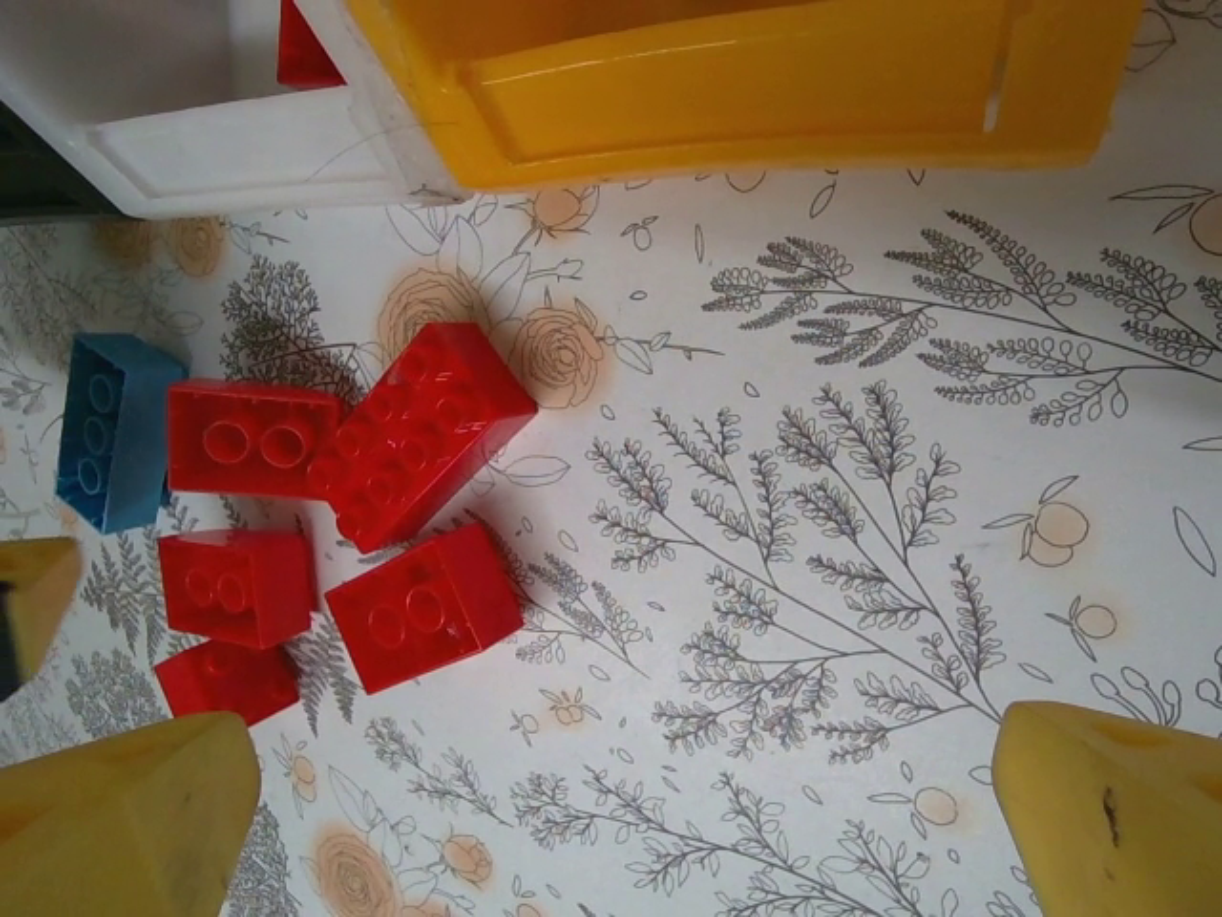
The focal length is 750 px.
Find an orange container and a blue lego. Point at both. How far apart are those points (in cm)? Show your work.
Orange container: at (764, 77), depth ~ 12.2 cm
Blue lego: at (115, 430), depth ~ 25.5 cm
Offset across the image ~ 20.5 cm
Depth offset = 25.5 - 12.2 = 13.3 cm
Straight-line distance = sqrt(offset across the image**2 + depth offset**2) = sqrt(20.5**2 + 13.3**2) = 24.4 cm
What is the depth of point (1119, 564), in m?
0.14
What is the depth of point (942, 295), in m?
0.15
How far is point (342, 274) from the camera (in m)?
0.22
